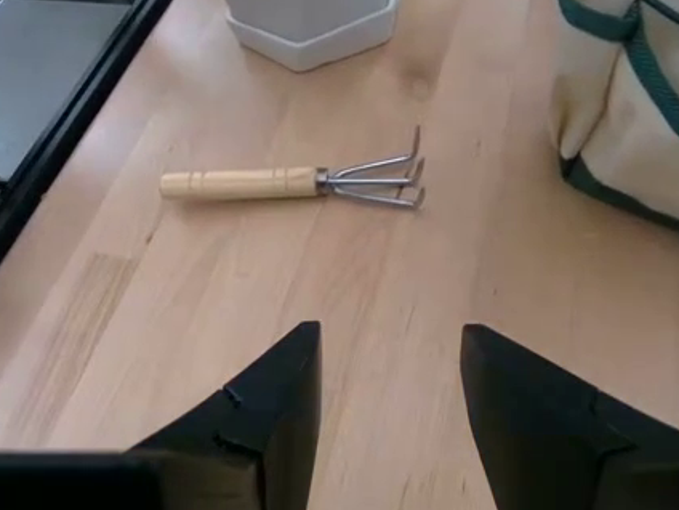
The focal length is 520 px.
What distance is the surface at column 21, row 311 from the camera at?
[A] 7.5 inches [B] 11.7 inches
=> B
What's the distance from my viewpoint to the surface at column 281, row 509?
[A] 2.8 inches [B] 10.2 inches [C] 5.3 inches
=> A
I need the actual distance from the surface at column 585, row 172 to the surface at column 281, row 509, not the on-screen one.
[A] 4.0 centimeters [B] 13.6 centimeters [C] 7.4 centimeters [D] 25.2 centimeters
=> D
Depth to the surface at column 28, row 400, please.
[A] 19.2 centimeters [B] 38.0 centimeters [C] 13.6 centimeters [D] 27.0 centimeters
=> D
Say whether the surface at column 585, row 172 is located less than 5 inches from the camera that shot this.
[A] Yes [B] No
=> B
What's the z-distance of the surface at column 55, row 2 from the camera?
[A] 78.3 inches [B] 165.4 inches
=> A
